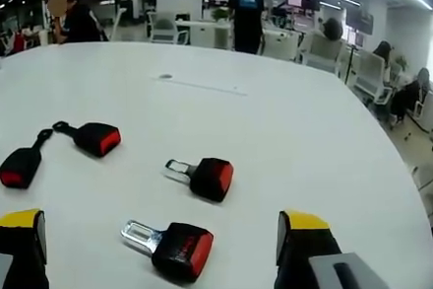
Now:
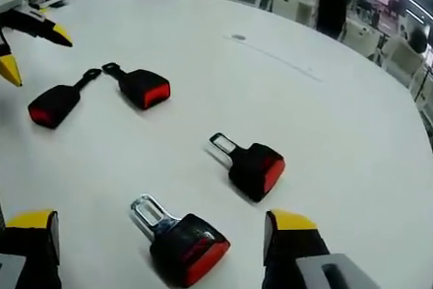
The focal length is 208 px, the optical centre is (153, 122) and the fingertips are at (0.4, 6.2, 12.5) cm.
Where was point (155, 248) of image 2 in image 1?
[156, 257]
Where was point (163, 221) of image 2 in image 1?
[153, 236]
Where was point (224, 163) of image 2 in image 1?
[183, 181]
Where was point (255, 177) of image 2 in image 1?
[212, 183]
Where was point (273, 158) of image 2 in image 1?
[221, 165]
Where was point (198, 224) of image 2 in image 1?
[182, 228]
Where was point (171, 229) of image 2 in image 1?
[162, 239]
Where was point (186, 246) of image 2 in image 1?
[179, 247]
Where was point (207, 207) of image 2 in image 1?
[181, 217]
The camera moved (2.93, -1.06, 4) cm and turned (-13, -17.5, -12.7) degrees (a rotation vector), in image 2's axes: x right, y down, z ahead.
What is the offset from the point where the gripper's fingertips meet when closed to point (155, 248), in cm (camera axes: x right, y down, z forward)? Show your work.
Match in image 1: (156, 257)
Lens distortion: too large to triangulate
Depth ~ 13.5 cm
Right of the camera ~ 0.2 cm
Down from the camera ~ 9.3 cm
From the fingertips = (right, down, depth) - fingertips = (0.2, 9.3, 13.5) - (0.4, 6.2, 12.5) = (-0.2, 3.1, 1.0) cm
If I closed now, would that point be between the fingertips? no
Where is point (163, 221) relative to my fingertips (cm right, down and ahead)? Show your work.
Match in image 1: (153, 236)
Lens distortion: too large to triangulate
Depth ~ 16.0 cm
Right of the camera ~ 0.8 cm
Down from the camera ~ 8.2 cm
From the fingertips = (right, down, depth) - fingertips = (0.8, 8.2, 16.0) - (0.4, 6.2, 12.5) = (0.4, 2.0, 3.5) cm
If I closed now, would that point be between the fingertips? no
